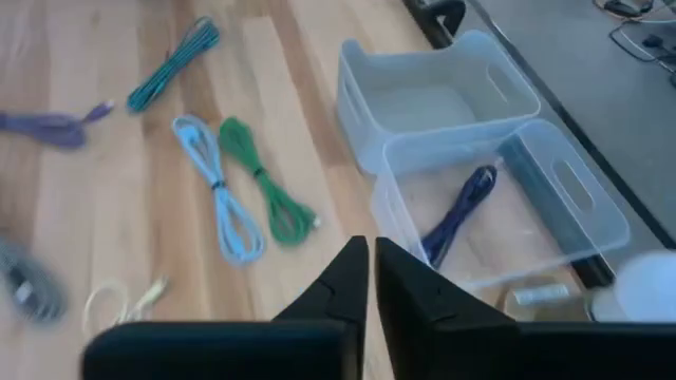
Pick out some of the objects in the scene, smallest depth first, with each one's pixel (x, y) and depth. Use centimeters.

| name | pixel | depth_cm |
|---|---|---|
| white round container | [644, 289] | 21.8 |
| gray cable | [31, 287] | 25.7 |
| white cable | [136, 312] | 27.2 |
| dark blue cable | [436, 244] | 32.9 |
| green cable | [290, 222] | 33.1 |
| purple cable | [66, 131] | 33.3 |
| light blue cable | [195, 137] | 35.8 |
| clear plastic bin | [545, 209] | 36.1 |
| teal cable | [203, 35] | 42.7 |
| clear plastic bin | [471, 81] | 43.8 |

